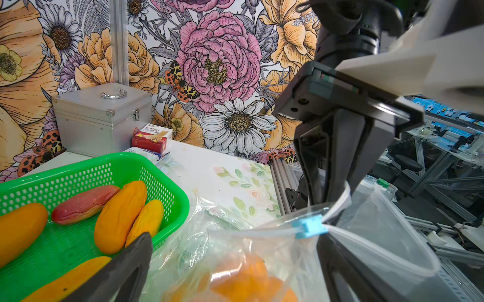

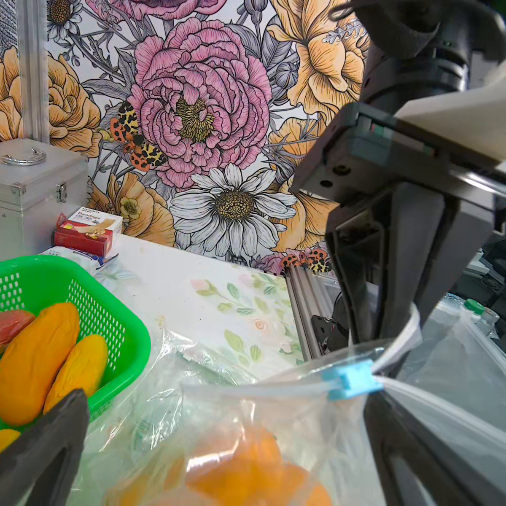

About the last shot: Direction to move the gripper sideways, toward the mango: left.
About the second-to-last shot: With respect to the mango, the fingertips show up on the right side of the frame.
